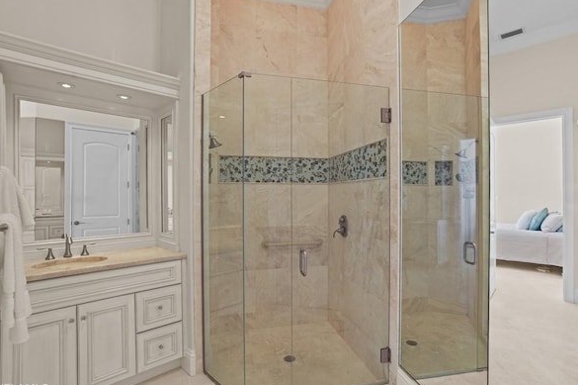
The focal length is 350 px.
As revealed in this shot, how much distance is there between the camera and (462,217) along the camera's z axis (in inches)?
62.4

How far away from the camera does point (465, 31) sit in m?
1.52

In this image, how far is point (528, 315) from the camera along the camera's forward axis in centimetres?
125

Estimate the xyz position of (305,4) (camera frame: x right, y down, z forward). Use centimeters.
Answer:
(17, -185, 344)

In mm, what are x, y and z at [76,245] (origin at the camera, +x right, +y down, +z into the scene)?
(-1539, 387, 2583)

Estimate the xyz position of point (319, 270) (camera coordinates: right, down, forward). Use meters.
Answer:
(0.23, 0.59, 2.65)

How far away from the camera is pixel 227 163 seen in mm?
2316

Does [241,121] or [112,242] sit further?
[112,242]

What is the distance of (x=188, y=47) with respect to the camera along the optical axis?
8.24 feet

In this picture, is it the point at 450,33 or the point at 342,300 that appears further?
the point at 342,300

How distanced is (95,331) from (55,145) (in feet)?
4.35

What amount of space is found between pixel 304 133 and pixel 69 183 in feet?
5.70

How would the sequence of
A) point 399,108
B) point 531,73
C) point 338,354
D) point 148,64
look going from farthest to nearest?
point 148,64 > point 338,354 > point 399,108 > point 531,73

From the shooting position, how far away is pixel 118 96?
2.62m

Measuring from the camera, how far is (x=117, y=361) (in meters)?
2.20

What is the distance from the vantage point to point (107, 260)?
7.77ft

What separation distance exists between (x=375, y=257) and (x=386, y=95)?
1.07 metres

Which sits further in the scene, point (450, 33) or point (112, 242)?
point (112, 242)

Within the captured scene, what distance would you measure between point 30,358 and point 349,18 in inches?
123

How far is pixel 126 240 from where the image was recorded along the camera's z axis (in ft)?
9.16

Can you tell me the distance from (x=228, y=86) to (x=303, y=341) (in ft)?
6.04

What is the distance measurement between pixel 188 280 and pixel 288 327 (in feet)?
2.57

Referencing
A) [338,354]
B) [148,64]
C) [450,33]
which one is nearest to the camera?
[450,33]
